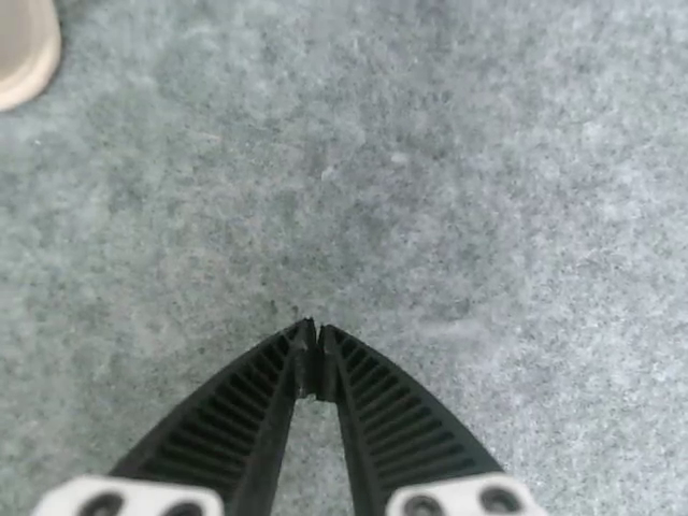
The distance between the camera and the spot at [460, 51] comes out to 13.9 centimetres.
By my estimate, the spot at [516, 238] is 14.5 centimetres from the camera.
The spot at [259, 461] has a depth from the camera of 8.7 centimetres.
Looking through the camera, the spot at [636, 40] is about 15.0 centimetres away.
